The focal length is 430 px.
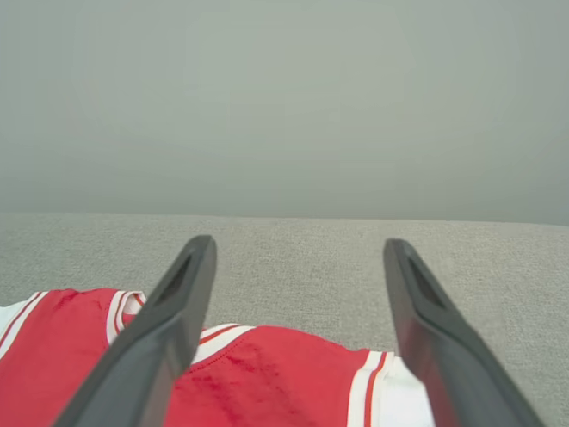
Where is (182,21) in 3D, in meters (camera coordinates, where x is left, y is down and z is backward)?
(0.139, -0.263, -0.572)

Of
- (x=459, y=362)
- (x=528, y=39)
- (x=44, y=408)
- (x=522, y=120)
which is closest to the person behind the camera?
(x=459, y=362)

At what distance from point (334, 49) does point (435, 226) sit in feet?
0.893

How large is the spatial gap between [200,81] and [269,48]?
0.375 ft

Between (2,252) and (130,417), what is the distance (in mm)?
457

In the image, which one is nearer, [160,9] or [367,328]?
[367,328]

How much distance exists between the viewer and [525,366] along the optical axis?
29.6 centimetres

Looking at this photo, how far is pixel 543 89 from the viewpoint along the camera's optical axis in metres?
0.548

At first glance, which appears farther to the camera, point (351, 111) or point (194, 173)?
point (194, 173)

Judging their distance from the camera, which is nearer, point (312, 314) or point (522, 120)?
point (312, 314)

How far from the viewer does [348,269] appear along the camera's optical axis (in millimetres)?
392

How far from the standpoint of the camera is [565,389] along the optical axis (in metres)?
0.281

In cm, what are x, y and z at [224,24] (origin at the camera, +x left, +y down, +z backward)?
(8.1, -25.5, -56.6)

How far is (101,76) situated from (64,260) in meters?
0.341

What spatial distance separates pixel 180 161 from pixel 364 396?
0.544 meters

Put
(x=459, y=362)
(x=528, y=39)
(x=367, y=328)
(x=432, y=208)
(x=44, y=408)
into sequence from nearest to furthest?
(x=459, y=362)
(x=44, y=408)
(x=367, y=328)
(x=528, y=39)
(x=432, y=208)

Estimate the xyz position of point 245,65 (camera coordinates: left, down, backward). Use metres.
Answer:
(0.054, -0.208, -0.593)

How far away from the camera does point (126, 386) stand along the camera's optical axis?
67 mm

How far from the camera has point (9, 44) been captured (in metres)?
0.630

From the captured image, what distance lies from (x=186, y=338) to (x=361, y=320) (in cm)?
27.2

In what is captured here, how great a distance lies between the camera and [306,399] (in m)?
0.234

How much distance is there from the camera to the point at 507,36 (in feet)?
1.708

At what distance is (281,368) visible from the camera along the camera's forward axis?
25.4 cm
